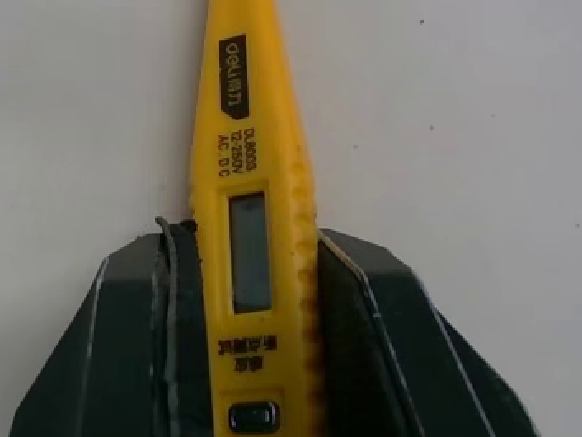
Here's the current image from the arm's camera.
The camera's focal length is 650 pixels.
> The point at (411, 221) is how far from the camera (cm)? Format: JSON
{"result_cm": 10.2}
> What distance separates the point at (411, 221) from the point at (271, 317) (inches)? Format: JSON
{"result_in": 1.2}
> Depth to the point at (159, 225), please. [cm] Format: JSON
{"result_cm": 9.3}
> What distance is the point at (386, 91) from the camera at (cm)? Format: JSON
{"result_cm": 10.9}
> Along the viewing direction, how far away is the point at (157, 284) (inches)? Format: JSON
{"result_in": 2.8}
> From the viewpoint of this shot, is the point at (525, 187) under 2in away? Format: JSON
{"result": false}
